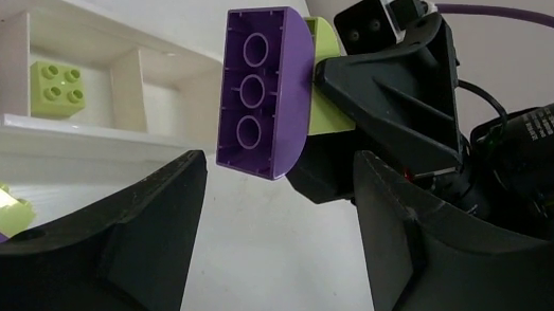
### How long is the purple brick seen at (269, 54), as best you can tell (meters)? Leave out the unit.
0.063

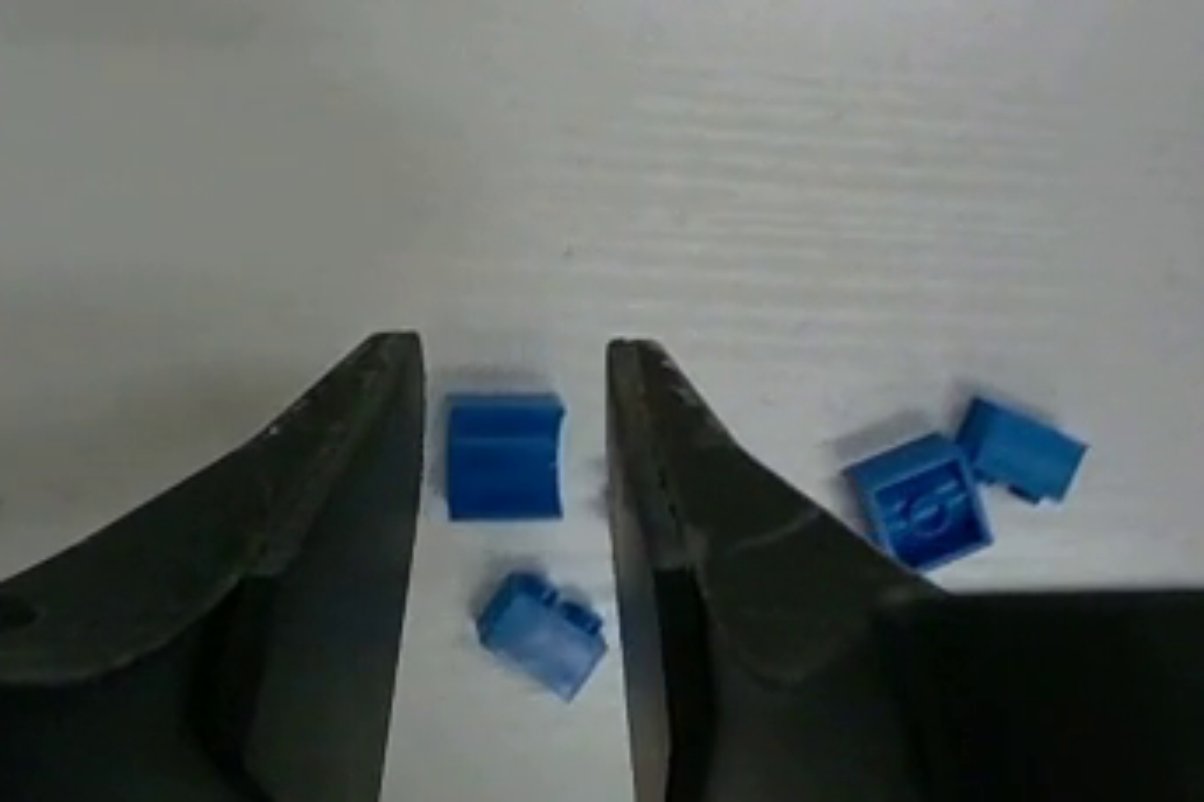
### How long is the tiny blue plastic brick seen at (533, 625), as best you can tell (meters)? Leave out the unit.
0.018

